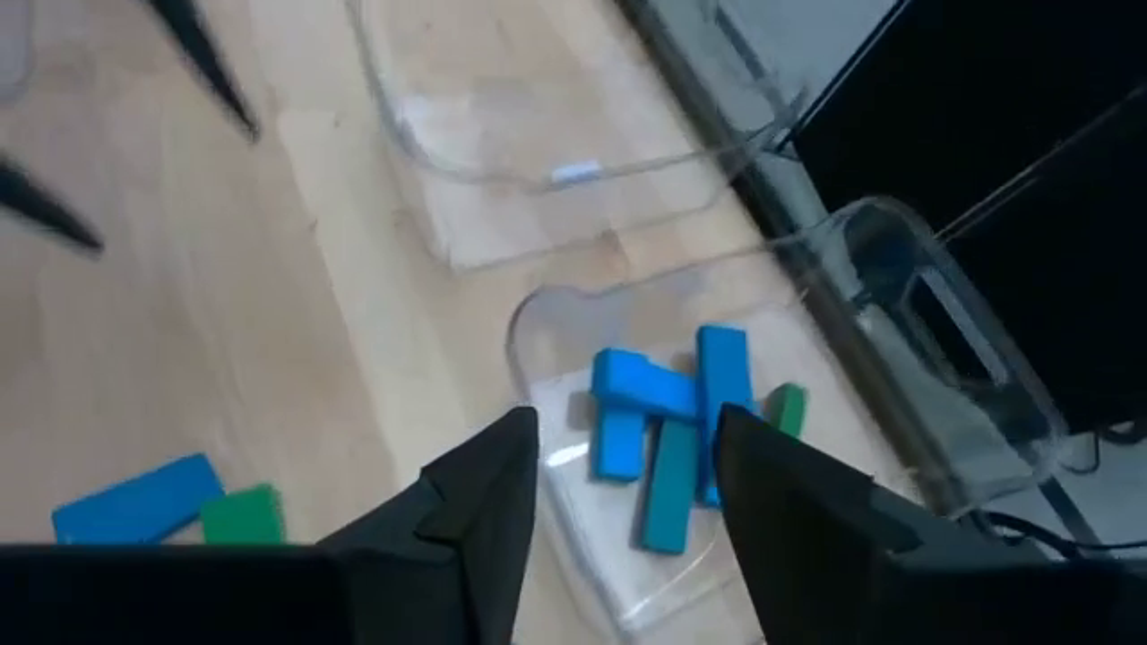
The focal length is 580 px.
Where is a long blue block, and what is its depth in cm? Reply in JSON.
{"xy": [678, 445], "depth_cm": 33.5}
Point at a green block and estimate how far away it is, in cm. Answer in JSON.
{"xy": [241, 518], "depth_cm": 26.6}
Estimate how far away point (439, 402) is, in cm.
33.2
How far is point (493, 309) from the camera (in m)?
0.36
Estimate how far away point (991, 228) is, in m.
1.00
